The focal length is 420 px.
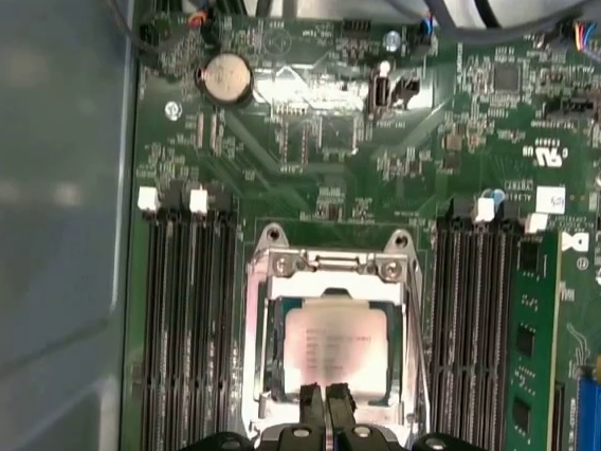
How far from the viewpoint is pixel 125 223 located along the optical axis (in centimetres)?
17.9

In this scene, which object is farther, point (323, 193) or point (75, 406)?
point (323, 193)

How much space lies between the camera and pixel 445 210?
0.18 m

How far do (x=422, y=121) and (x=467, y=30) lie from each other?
40mm

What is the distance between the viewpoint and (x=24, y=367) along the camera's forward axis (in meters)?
0.12

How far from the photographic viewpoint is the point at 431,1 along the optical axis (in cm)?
15.0

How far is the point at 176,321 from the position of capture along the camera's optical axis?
18.0 centimetres

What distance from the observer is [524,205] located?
185 millimetres

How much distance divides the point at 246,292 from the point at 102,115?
0.09 meters

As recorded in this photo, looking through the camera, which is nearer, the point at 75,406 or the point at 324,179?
the point at 75,406

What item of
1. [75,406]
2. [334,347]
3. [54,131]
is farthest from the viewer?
[334,347]

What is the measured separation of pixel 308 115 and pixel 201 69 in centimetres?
5.0

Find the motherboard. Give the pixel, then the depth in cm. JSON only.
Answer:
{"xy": [322, 129], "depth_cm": 18.4}

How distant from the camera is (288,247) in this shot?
0.18 m

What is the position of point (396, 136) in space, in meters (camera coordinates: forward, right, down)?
(0.185, 0.042, -0.039)

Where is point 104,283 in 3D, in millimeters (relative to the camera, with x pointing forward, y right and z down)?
(165, -78, 23)

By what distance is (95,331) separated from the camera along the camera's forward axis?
16.0cm

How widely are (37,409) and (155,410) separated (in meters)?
0.06
